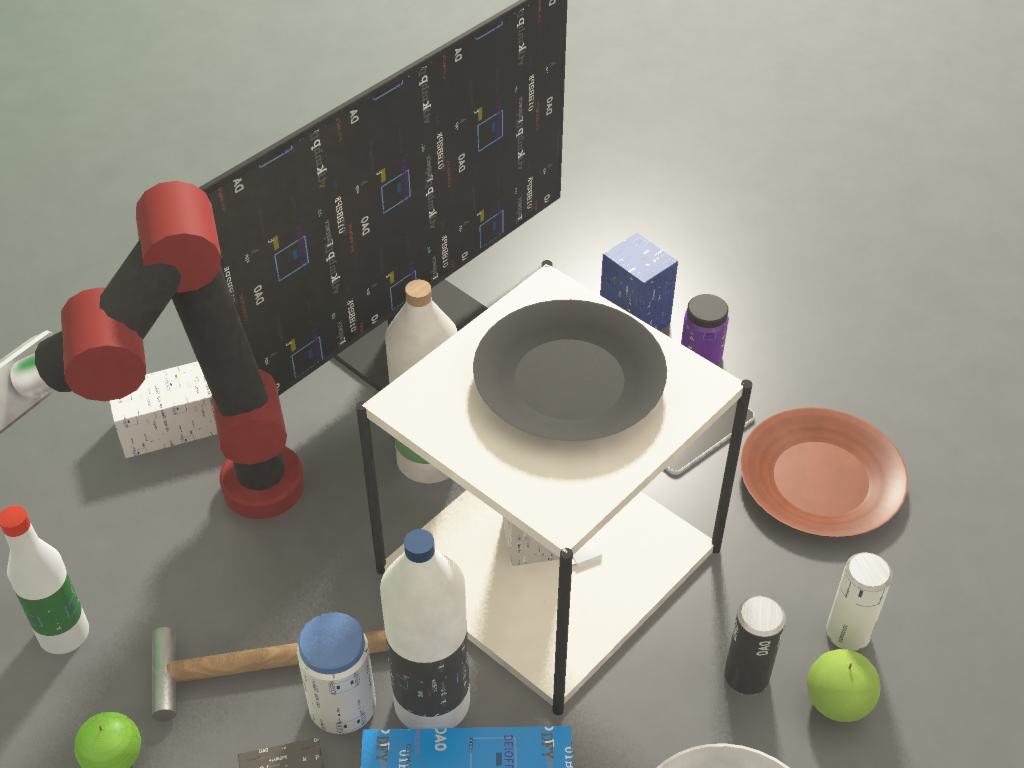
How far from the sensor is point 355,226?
1725 millimetres

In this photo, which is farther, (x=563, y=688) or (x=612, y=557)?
(x=612, y=557)

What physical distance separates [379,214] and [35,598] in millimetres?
624

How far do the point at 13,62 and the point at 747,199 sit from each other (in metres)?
1.325

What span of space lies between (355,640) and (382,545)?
206mm

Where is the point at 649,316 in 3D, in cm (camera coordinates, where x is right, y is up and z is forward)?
(19.5, 9.6, 194.1)

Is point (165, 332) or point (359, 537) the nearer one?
point (359, 537)

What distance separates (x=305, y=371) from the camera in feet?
5.928

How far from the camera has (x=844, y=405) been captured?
1.891 m

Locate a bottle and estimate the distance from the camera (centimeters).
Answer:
(42, 585), 152.3 centimeters

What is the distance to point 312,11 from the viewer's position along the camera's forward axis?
2.556m

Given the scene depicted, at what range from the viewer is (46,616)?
156.3 cm

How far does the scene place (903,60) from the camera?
245.2 cm

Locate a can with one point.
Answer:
(858, 601)

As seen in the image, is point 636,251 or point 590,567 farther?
point 636,251

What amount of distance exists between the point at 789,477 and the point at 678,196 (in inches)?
23.15

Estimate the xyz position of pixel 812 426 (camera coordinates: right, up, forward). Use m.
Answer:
(0.407, -0.058, 1.850)

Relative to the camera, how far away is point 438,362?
1.519 metres

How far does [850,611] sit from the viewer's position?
1.568 m
